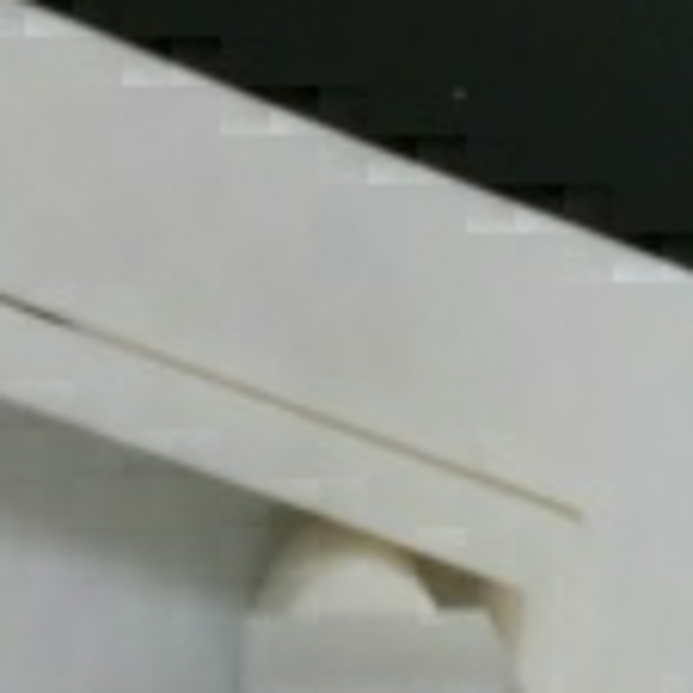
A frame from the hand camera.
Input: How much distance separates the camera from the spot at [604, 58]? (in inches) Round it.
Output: 6 in.
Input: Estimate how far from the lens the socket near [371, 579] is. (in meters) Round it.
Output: 0.13 m.
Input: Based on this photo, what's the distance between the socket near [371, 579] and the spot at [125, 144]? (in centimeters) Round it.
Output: 5 cm.
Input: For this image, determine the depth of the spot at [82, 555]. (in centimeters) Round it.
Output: 15 cm.
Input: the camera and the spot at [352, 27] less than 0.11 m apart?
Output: No.
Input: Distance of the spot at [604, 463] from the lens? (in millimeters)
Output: 130 mm.
